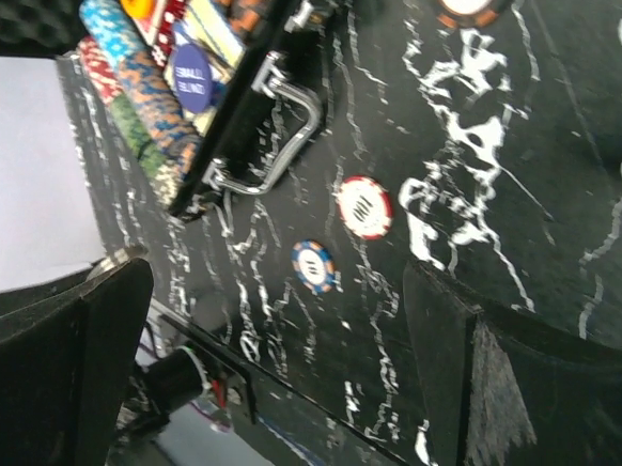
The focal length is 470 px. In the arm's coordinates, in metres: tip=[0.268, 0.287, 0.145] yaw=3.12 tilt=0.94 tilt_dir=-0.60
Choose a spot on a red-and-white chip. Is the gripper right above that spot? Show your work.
Red-and-white chip: at (366, 208)
Spot straight below the gripper: (477, 179)
Gap right in the picture: about -0.067 m
Gap up in the picture: about -0.035 m
Picture right, in the arm's axes = (cos(yaw), sin(yaw)) = (cos(3.12), sin(3.12)) = (-1.000, 0.022)
Picture up, in the arm's axes = (-sin(yaw), cos(yaw)) = (-0.022, -1.000)
Move = gap right * picture right + gap up * picture up = -0.067 * (-1.000, 0.022) + (-0.035) * (-0.022, -1.000) = (0.068, 0.034) m
Target = tip + move = (0.268, 0.287) + (0.068, 0.034) = (0.336, 0.321) m
Length of the move = sqrt(0.068^2 + 0.034^2) = 0.076 m
Lined up (within 0.02 m)? 0.076 >= 0.02, so no
